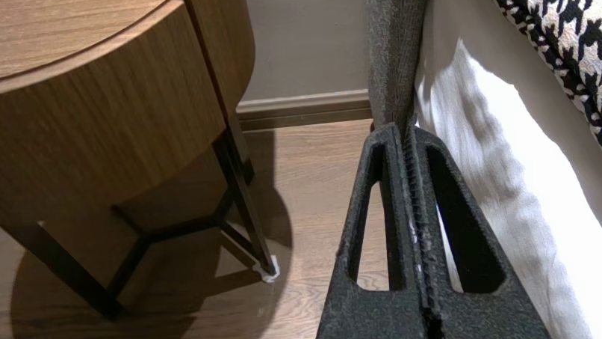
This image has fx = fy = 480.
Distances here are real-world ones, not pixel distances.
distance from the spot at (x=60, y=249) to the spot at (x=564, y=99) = 0.674 m
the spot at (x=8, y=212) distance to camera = 0.465 m
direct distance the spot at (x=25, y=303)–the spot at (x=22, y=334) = 0.057 m
